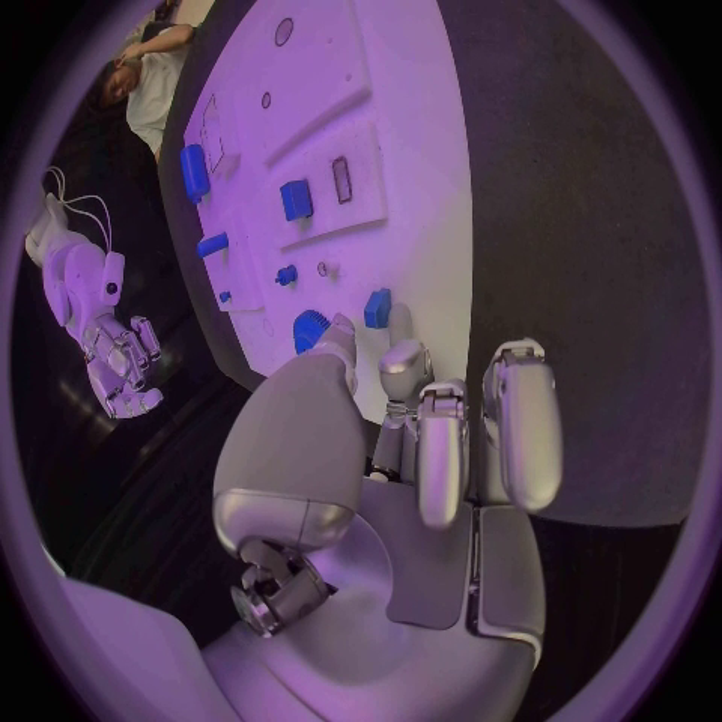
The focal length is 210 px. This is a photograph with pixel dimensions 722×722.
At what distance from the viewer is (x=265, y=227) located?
0.582 feet

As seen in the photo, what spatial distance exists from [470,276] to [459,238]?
0.02 m

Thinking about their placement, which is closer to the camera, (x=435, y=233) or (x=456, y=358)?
(x=435, y=233)

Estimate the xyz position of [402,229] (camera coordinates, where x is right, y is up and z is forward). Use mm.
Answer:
(25, 72, 124)

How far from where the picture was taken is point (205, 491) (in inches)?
21.22

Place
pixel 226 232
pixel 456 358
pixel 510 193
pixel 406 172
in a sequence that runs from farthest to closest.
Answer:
pixel 226 232 > pixel 456 358 > pixel 406 172 > pixel 510 193

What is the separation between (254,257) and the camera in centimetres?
20.9

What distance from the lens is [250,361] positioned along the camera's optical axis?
1.176 ft

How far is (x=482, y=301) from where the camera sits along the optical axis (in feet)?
0.40

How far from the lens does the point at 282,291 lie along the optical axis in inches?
8.41

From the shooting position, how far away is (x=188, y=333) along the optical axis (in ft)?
2.47

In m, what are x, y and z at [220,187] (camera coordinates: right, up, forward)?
(-0.185, 0.180, 0.183)

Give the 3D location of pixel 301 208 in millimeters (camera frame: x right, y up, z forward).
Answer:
(-47, 93, 131)

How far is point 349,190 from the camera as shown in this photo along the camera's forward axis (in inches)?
4.73

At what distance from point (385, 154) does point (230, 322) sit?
14.30 inches

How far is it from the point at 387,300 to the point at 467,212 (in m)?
0.07

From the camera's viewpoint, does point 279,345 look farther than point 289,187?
Yes

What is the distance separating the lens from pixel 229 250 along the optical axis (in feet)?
0.72

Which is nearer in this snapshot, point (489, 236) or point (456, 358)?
point (489, 236)

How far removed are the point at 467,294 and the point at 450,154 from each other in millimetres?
72

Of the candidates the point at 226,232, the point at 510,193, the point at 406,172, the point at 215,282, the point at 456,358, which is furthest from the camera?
the point at 215,282

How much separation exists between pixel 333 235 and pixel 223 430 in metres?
0.91

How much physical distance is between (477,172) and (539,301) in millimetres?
74
